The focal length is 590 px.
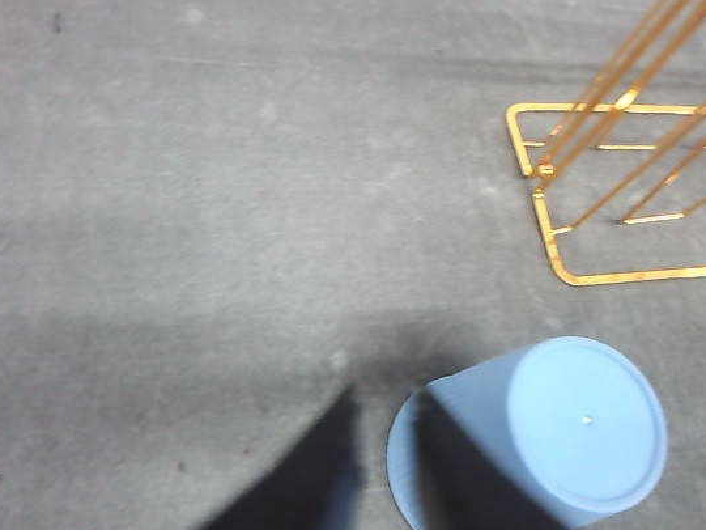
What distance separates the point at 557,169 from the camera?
33.7cm

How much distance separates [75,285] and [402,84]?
230mm

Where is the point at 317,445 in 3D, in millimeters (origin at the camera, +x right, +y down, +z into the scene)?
(-6, 30, 99)

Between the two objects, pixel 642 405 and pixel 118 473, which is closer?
pixel 642 405

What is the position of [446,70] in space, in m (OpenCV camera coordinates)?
(0.064, -0.133, 0.401)

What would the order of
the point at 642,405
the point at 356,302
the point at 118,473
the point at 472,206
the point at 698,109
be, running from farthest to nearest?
the point at 698,109
the point at 472,206
the point at 356,302
the point at 118,473
the point at 642,405

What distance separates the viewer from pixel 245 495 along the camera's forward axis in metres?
0.09

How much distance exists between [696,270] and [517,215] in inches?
4.73

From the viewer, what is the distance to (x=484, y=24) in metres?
0.43

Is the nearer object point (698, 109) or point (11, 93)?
point (11, 93)

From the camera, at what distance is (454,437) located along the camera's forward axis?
0.10 metres

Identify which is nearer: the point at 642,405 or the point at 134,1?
the point at 642,405

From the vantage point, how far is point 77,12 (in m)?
0.36

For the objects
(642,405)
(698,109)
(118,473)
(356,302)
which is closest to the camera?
(642,405)

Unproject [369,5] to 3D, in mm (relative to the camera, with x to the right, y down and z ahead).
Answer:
(12, -181, 414)

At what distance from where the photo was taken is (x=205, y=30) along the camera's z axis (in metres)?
0.38

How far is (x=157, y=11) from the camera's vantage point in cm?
37.7

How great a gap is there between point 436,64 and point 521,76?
0.204ft

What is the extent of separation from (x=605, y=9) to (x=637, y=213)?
0.620ft

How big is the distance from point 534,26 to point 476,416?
1.104 ft

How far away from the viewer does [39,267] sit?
11.61 inches

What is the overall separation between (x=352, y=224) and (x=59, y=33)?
0.20 metres

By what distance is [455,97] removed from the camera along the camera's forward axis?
0.39 m
